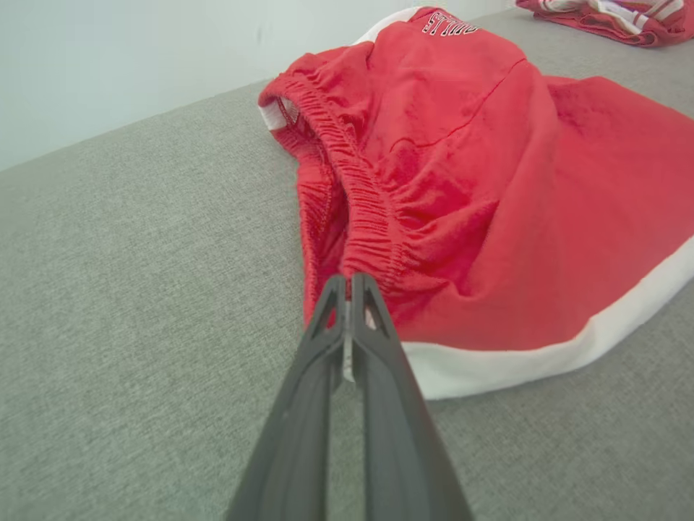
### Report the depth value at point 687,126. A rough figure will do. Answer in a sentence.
Point 687,126 sits 22 centimetres from the camera.

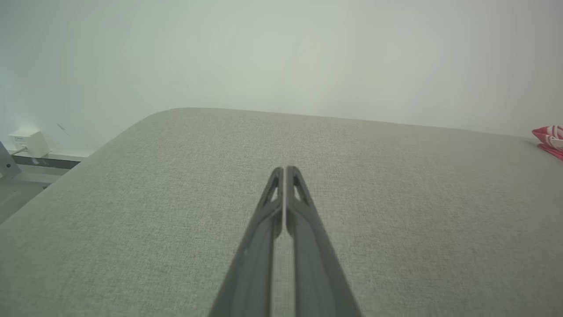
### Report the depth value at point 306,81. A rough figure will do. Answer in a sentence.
Point 306,81 sits 59 centimetres from the camera.

